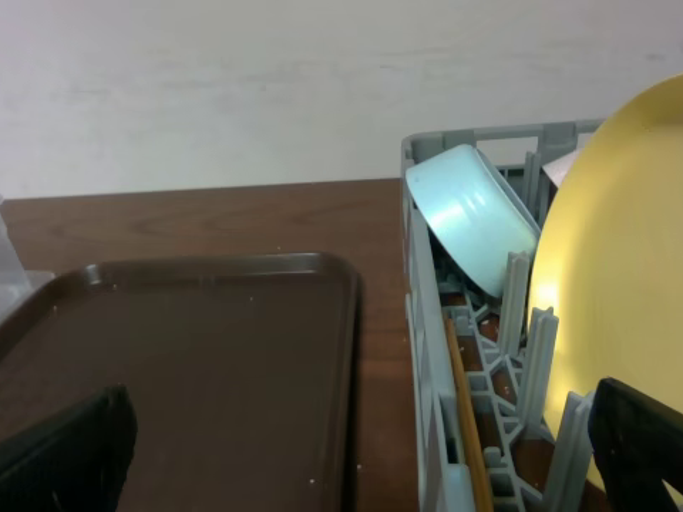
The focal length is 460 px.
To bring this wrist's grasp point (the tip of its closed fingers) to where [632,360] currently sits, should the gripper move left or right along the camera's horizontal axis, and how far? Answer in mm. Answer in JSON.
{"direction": "right", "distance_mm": 142}

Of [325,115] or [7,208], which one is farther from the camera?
[7,208]

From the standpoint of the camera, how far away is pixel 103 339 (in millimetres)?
379

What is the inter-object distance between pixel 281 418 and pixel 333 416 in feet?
0.111

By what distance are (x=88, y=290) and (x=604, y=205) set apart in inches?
17.16

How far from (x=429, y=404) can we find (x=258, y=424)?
0.435 feet

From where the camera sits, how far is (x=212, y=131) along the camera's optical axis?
0.588 meters

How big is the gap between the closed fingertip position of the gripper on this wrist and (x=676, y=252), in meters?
0.194

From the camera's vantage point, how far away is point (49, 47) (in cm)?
55.7

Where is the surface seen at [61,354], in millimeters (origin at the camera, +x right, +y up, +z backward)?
(-220, -78, -368)

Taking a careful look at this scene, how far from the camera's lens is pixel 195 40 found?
53.1cm

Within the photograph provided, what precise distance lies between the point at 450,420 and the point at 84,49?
0.600 meters

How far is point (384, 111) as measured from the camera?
0.549 m

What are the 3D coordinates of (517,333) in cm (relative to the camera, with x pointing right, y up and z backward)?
(11.4, -5.0, -29.6)

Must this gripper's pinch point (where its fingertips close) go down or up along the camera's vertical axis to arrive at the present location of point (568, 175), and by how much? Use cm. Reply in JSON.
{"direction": "up", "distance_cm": 8.2}

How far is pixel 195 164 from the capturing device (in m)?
0.616

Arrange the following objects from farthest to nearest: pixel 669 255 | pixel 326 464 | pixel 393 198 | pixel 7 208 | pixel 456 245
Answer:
pixel 7 208 → pixel 393 198 → pixel 456 245 → pixel 326 464 → pixel 669 255

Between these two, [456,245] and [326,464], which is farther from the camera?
[456,245]

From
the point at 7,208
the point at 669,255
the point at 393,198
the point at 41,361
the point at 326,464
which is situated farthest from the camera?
the point at 7,208

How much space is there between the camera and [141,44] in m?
0.542

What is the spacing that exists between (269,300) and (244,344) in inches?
2.12

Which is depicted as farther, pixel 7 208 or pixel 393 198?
pixel 7 208

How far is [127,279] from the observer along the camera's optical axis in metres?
0.449

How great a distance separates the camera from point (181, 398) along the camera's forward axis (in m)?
0.315

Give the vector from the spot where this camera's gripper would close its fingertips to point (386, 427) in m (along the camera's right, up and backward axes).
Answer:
(0.025, -0.069, -0.184)

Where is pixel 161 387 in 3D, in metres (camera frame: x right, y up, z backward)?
(-0.126, -0.092, -0.326)

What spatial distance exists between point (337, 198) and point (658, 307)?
0.391 m
